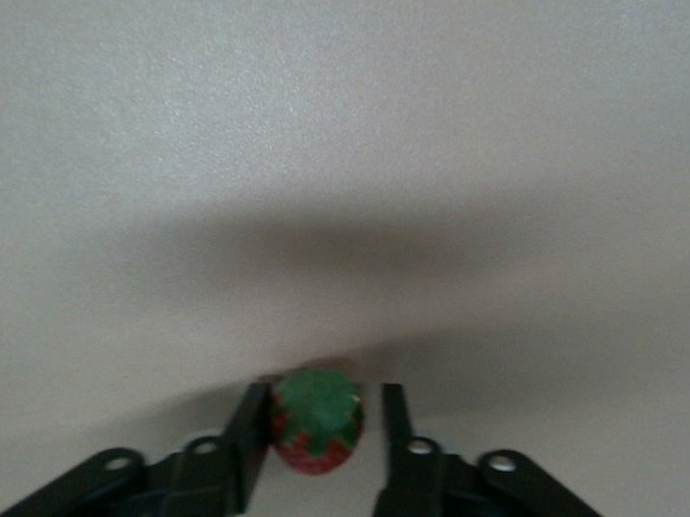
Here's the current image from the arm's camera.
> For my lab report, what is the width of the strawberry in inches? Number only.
1.1
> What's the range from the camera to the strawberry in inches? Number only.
5.5
